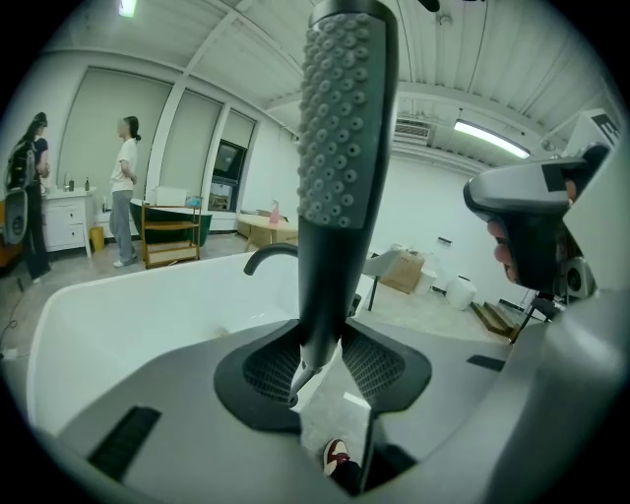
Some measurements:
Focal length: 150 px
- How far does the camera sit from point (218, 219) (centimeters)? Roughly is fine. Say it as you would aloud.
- two hundred fifty-eight centimetres
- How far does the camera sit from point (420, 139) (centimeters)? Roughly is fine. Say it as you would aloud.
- one hundred eighty-three centimetres
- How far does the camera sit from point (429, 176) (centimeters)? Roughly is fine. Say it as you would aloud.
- two hundred thirty-two centimetres
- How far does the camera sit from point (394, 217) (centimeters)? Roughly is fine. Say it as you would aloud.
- two hundred seventy-eight centimetres
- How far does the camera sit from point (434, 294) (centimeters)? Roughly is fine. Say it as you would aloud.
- two hundred thirty-three centimetres
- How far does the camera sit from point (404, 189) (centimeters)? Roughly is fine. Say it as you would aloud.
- two hundred sixty centimetres
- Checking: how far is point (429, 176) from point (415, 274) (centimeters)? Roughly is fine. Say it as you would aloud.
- one hundred ninety-three centimetres
